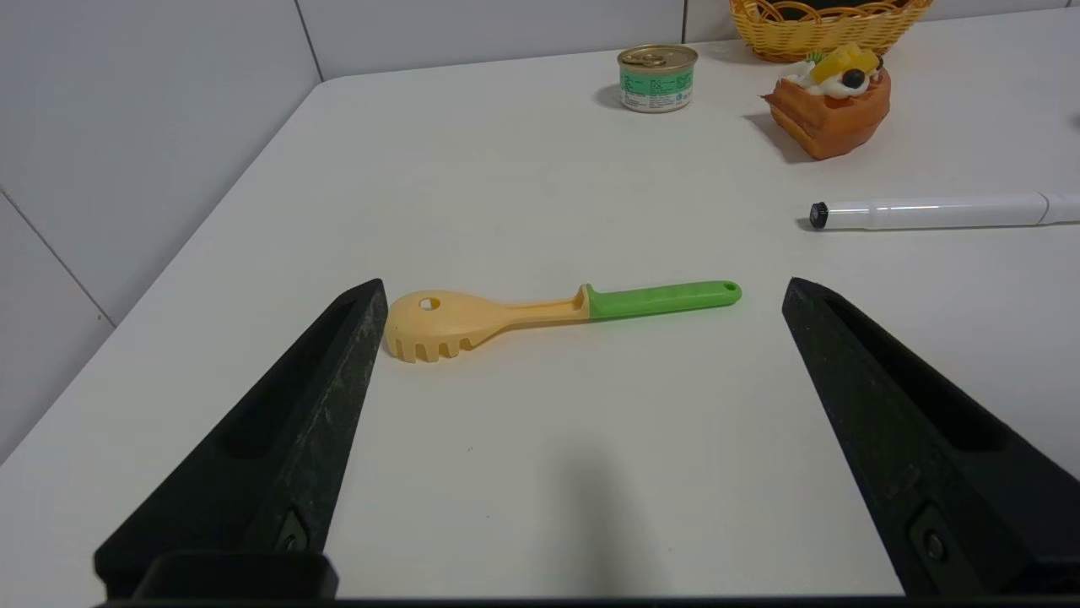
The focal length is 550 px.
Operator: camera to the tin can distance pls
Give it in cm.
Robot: 45.2 cm
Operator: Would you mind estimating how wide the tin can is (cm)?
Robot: 5.9 cm
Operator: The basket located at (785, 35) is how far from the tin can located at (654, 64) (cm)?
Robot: 14.7 cm
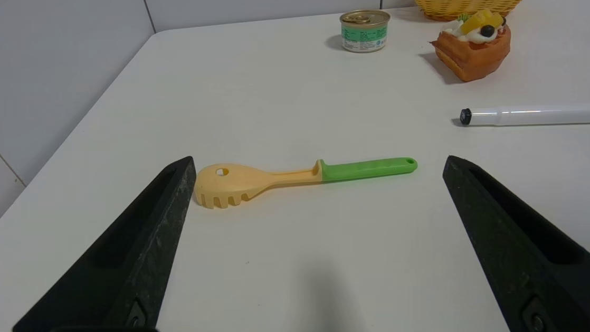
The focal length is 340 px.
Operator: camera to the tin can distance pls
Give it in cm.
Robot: 45.6 cm
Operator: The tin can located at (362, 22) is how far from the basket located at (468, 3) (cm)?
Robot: 16.9 cm
